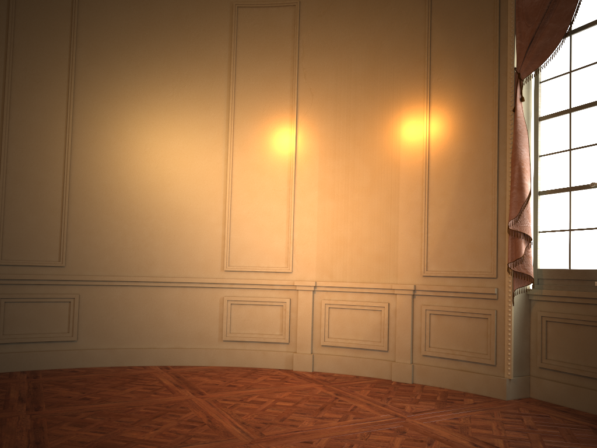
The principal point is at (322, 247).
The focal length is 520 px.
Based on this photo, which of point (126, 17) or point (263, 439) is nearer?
point (263, 439)

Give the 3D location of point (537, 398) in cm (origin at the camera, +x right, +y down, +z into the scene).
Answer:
(174, 121, 417)

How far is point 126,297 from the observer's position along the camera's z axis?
5164 millimetres

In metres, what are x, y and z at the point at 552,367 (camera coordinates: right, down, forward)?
(1.81, 0.94, 4.06)

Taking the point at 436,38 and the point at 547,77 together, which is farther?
the point at 436,38

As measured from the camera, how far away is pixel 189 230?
5.31 meters

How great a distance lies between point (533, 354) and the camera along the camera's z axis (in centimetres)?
426

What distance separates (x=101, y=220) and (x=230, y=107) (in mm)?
1729

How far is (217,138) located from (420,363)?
9.93 ft

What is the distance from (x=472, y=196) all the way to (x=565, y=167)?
0.75m

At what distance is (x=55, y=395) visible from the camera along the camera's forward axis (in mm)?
3888

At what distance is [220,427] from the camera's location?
321 cm

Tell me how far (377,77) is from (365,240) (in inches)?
62.7

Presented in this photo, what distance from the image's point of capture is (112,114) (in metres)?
5.18

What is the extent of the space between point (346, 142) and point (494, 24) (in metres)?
1.67

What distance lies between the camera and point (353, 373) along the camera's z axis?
4.96m

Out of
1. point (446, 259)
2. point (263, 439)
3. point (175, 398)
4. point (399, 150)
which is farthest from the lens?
point (399, 150)

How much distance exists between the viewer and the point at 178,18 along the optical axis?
5.39 metres

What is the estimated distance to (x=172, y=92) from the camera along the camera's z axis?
5.35 meters

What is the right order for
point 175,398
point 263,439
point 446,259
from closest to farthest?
1. point 263,439
2. point 175,398
3. point 446,259

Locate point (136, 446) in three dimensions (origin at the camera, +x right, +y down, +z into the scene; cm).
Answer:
(-102, 109, 283)

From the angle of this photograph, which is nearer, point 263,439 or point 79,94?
point 263,439

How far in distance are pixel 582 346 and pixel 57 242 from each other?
4.68m
